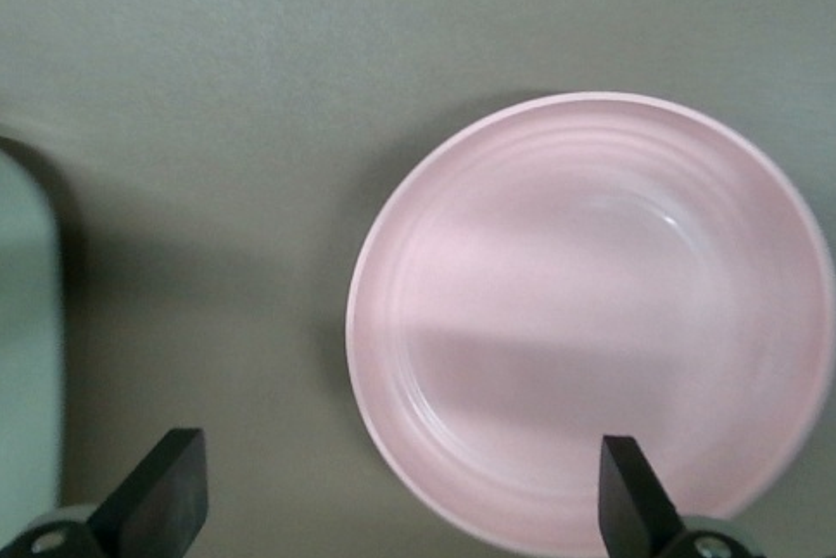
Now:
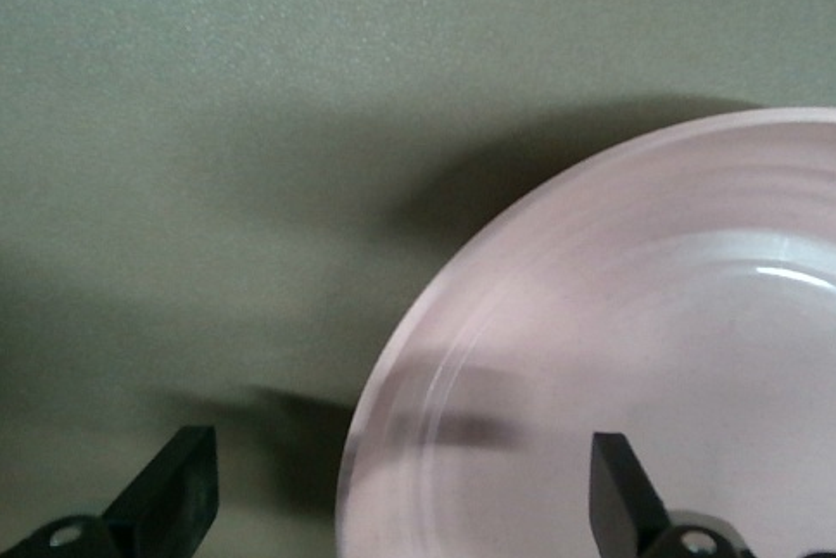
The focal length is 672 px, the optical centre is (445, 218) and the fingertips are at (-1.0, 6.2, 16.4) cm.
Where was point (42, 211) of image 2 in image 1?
[173, 173]
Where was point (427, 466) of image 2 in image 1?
[395, 359]
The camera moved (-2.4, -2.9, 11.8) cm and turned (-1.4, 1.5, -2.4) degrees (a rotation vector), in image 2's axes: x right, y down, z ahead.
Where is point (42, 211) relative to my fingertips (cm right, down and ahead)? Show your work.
Match in image 1: (173, 173)
Lens distortion: small
Corrected for the turn = (173, 173) rotated by (1.4, -1.5, 2.4) degrees = (154, 144)
Parallax in x = 154 - 42 = 112 px
Pixels from centre = 154 - 445 = -291 px
Depth = (focal length * move right - pixels from centre * move ahead) / parallax = (672 * (-2.4) - (-291) * 11.8) / 112 = (-1612.8 - (-3433.8)) / 112 = 1821 / 112 = 16.3 cm
Right of the camera = (x - centre x) * depth / focal length = (42 - 445) * 16.3 / 672 = -9.8 cm
Down from the camera = (y - centre y) * depth / focal length = (211 - 218) * 16.3 / 672 = -0.2 cm
From the fingertips = (right, down, depth) - fingertips = (-9.8, -0.2, 16.3) - (-1.0, 6.2, 16.4) = (-8.8, -6.4, -0.1) cm
Between the fingers? no
